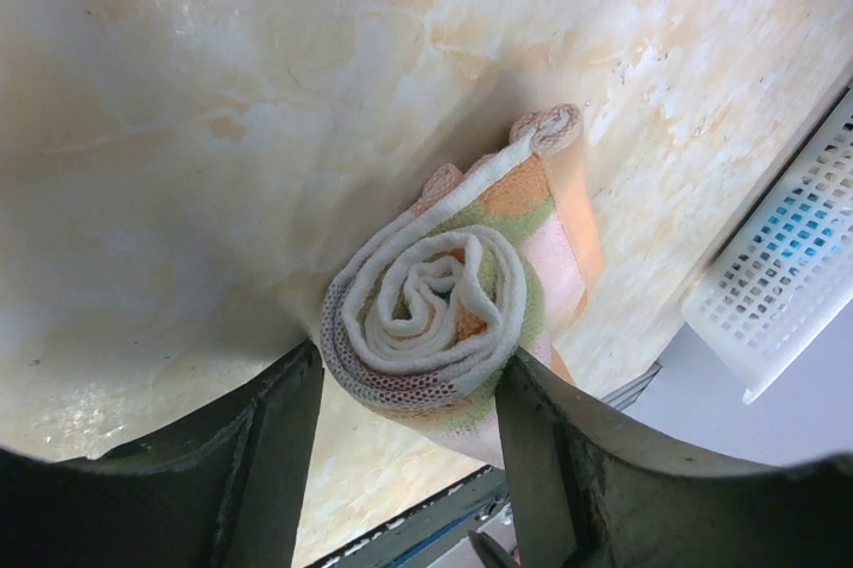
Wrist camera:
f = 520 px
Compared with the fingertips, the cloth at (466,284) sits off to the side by 1.5 centimetres to the right.
